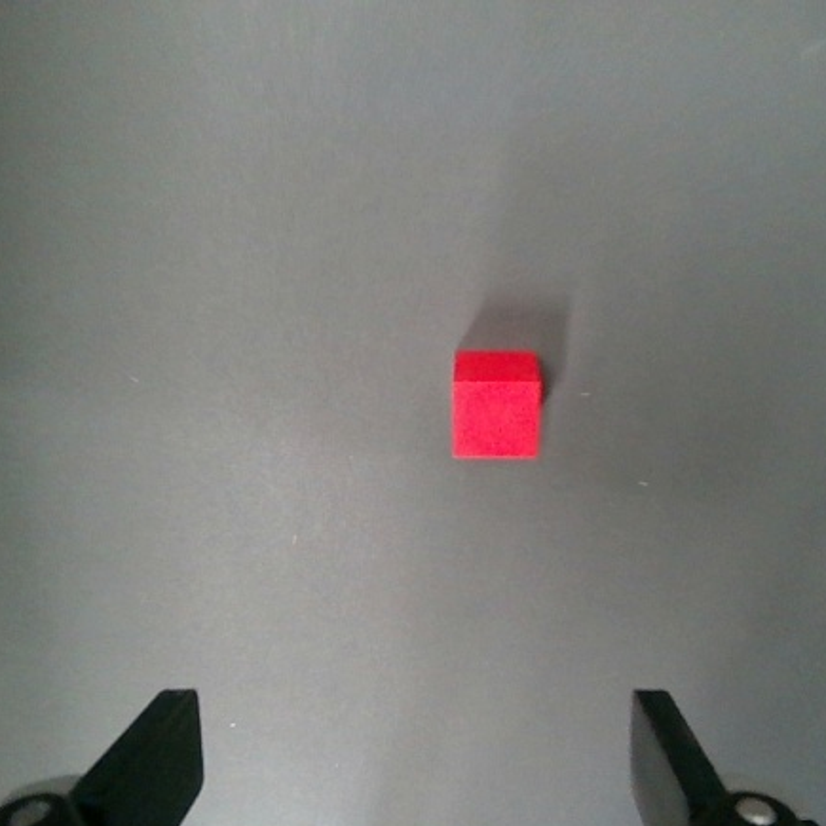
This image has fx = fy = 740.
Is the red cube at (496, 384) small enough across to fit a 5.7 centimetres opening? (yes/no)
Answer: yes
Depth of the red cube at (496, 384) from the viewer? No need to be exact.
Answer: 28 centimetres
